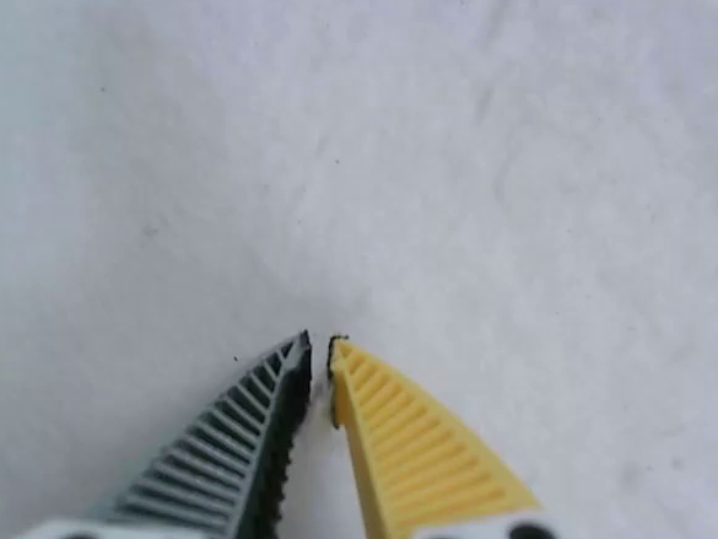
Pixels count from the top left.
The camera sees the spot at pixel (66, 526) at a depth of 7.4 centimetres.
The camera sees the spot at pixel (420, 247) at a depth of 14.3 centimetres.
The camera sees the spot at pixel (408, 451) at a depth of 9.6 centimetres.
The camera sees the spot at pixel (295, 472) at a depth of 14.1 centimetres.
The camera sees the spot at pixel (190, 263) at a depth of 15.1 centimetres.
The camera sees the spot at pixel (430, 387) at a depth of 13.9 centimetres.
